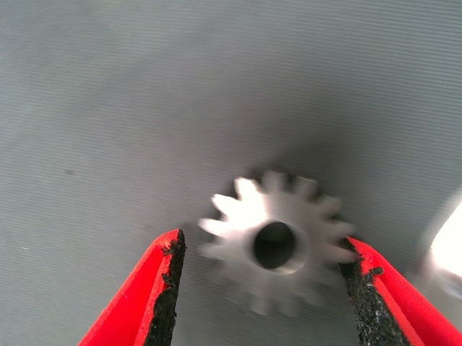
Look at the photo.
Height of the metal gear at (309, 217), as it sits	2 cm
